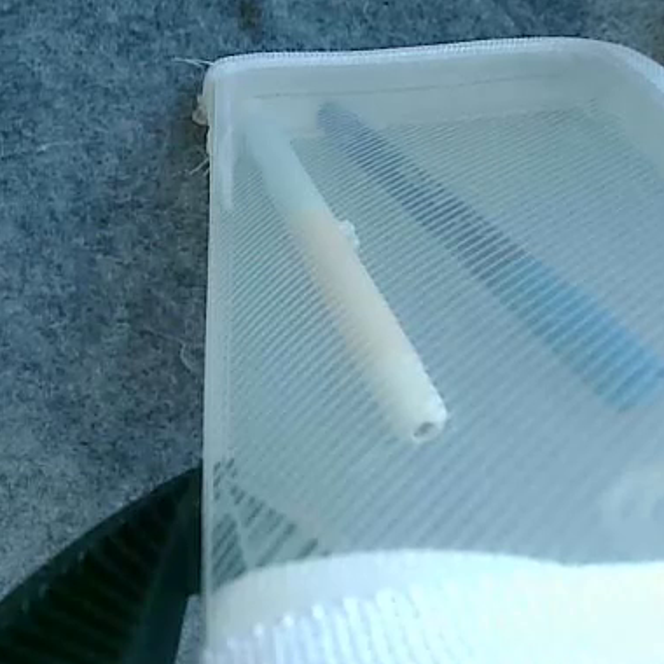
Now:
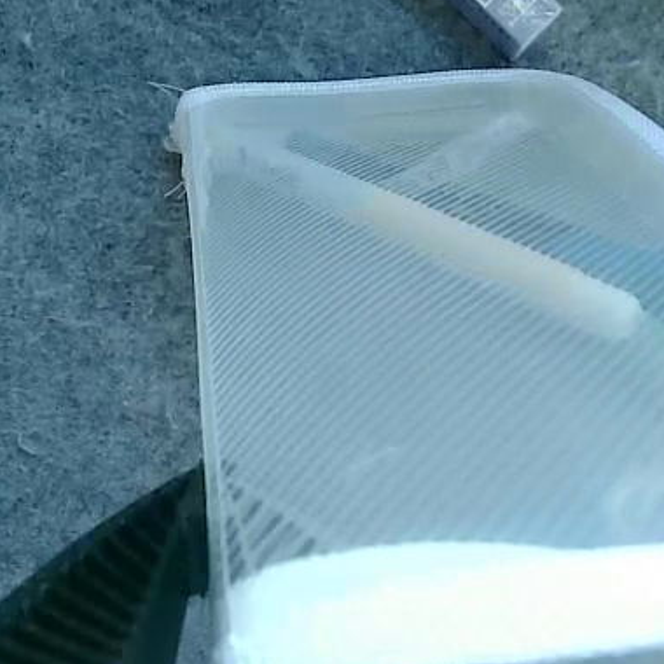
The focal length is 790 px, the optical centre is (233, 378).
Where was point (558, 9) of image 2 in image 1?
out of view
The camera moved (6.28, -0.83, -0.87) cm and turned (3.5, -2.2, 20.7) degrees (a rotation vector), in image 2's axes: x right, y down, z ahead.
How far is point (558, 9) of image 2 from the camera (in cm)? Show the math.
Match in image 1: out of view, so can't triangulate
Estimated depth: about 23.7 cm
